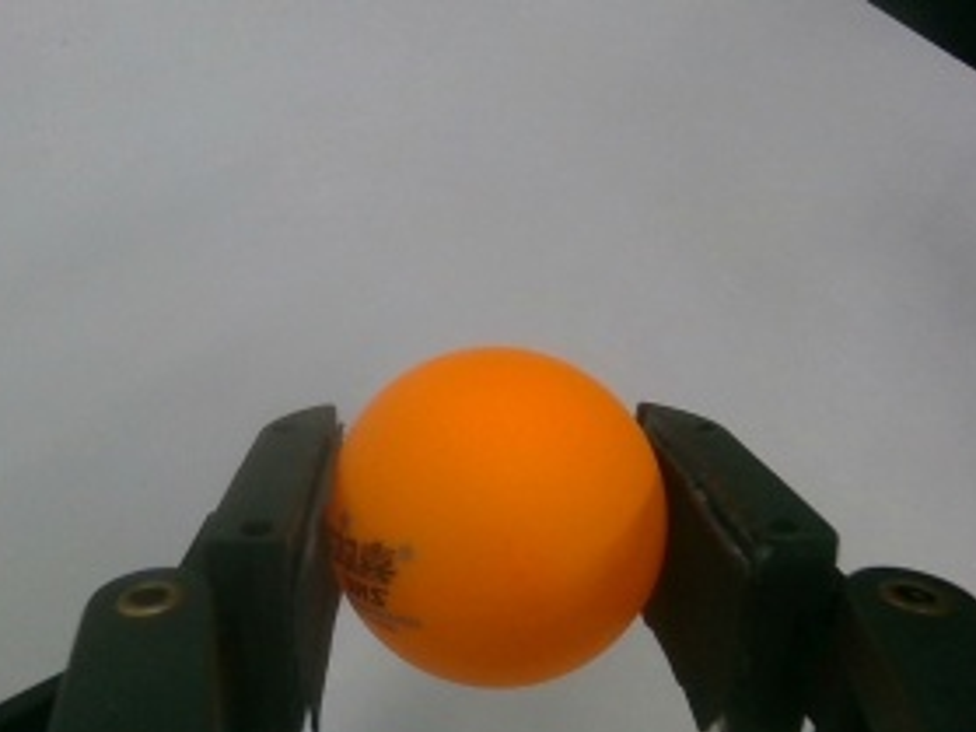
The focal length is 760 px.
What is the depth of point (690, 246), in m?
0.288
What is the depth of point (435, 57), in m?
0.312
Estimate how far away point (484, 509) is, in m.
0.061
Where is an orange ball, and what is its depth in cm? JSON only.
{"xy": [498, 499], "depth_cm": 6.1}
